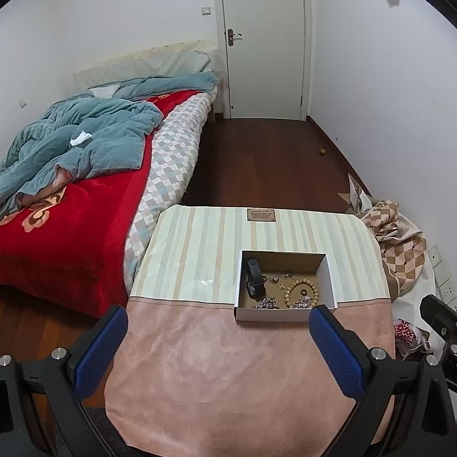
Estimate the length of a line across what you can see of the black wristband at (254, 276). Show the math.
True size ~ 8.7 cm
Endpoints: (253, 258), (256, 300)
Apparent size = sqrt((256 - 253)**2 + (300 - 258)**2) = 42 px
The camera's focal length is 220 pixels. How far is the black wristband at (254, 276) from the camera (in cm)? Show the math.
Depth = focal length * true size / apparent size = 220 * 8.7 / 42 = 45.6 cm
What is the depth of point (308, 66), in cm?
164.5
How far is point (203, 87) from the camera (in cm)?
147.8
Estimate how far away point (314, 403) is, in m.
0.294
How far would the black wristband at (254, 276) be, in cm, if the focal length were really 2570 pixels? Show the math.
Depth = focal length * true size / apparent size = 2570 * 8.7 / 42 = 532.4 cm
